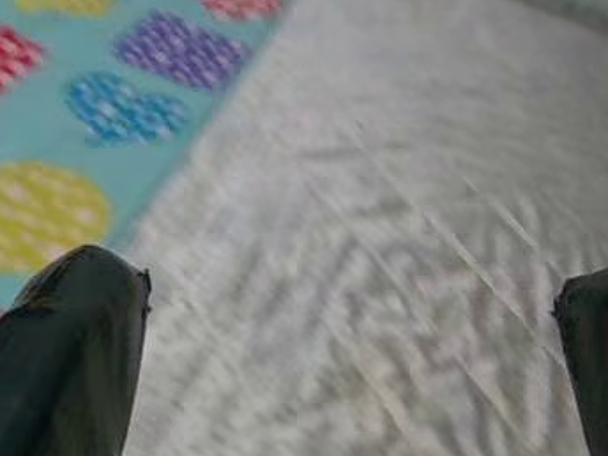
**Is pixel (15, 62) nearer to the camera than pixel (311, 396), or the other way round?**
pixel (311, 396)

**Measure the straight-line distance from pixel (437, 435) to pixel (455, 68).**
0.595 m

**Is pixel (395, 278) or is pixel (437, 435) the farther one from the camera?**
pixel (395, 278)

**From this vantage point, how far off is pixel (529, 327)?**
0.640 m

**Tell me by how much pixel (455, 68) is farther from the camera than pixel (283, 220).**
0.326 m

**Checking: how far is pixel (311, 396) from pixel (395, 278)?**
0.162 m

